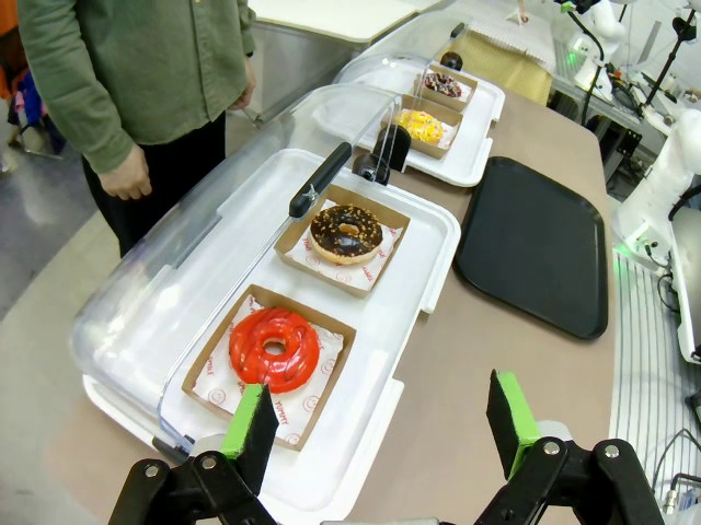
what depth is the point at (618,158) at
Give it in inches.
63.6 in

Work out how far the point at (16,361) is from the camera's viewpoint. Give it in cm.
105.2 cm

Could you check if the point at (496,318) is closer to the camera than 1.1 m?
Yes

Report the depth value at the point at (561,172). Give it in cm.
74.1 cm

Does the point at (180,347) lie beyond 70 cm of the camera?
No

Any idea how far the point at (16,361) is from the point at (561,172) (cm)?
177.9 cm

